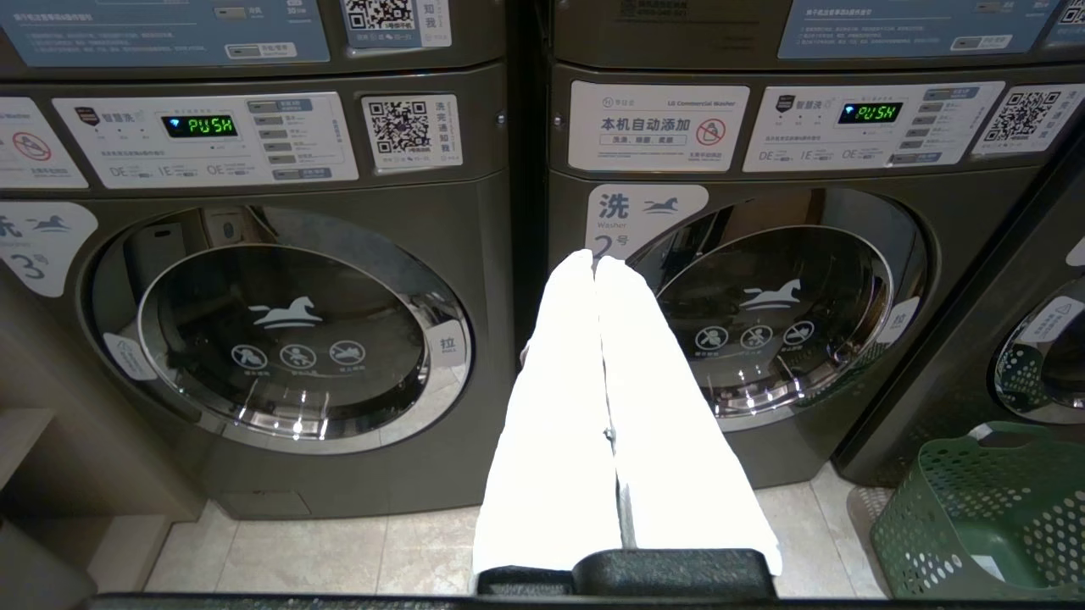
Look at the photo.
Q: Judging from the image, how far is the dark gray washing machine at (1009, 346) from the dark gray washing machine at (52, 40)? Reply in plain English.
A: Roughly 1367mm in a straight line.
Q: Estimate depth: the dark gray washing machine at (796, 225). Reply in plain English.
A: 752mm from the camera.
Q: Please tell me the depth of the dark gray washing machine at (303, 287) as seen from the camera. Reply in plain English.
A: It's roughly 773mm from the lens.
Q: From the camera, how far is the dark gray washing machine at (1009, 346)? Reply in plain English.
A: It's roughly 953mm from the lens.
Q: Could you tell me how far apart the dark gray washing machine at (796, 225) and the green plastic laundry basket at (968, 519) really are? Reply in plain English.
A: Just about 999mm.
